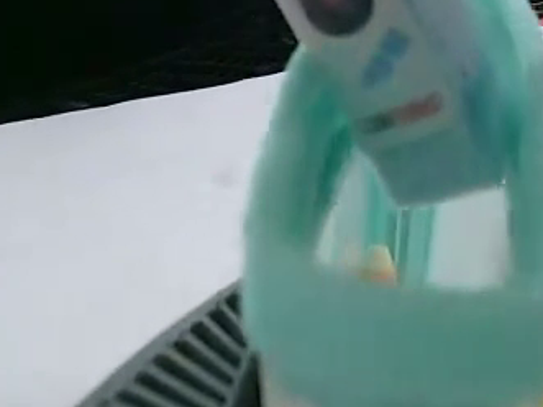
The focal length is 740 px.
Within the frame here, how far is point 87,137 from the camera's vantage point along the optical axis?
480 millimetres

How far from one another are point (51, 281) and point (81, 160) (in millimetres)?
103

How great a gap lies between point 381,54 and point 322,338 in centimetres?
3.5

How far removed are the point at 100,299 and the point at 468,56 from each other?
0.981 ft

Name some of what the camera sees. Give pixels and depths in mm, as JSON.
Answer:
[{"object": "box", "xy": [373, 51], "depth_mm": 90}, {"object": "teal pouch", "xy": [397, 353], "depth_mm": 85}]

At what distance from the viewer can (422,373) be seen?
3.29 inches

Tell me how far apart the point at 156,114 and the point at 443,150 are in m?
0.412

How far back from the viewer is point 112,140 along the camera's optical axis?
1.555ft

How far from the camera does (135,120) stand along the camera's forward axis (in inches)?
19.25

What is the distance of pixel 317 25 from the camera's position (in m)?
0.090

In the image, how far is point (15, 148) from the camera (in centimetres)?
47.7

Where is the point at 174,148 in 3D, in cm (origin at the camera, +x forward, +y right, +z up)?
(45.9, -5.9, 3.4)

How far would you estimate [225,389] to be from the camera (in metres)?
0.099

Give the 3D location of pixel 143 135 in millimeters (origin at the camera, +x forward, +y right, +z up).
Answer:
(476, -80, 43)

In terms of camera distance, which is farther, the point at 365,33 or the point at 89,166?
the point at 89,166

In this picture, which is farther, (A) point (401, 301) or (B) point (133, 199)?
(B) point (133, 199)

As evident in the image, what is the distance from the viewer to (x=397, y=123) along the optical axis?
96mm
